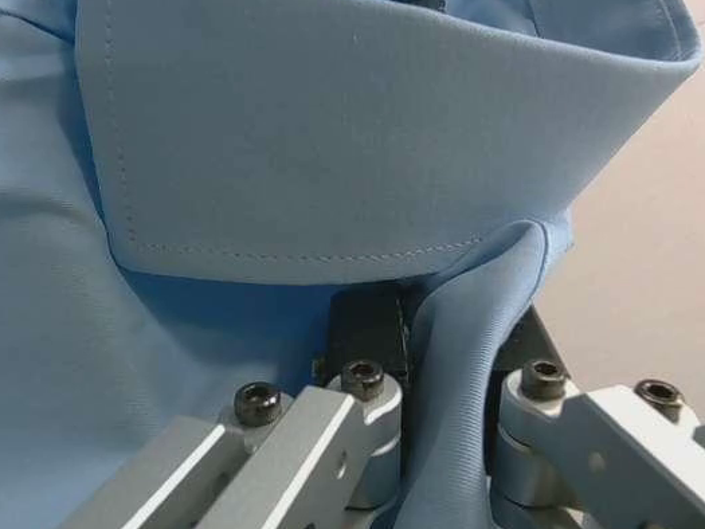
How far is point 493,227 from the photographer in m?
0.192

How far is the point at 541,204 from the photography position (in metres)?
0.188

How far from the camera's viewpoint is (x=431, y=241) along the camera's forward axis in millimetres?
192

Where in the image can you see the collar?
[373, 125]

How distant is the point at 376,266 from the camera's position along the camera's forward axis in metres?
0.191
